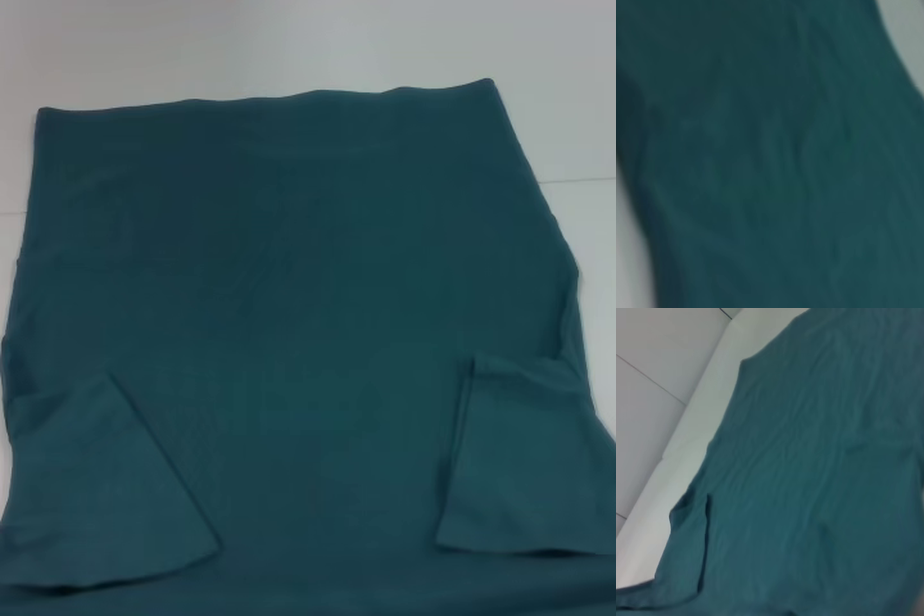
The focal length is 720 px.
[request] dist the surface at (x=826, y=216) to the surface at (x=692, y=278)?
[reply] 15.1 centimeters
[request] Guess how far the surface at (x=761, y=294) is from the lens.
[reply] 33.2 centimeters
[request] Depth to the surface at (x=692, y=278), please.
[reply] 29.8 centimeters
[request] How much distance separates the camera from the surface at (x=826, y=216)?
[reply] 43.3 centimeters
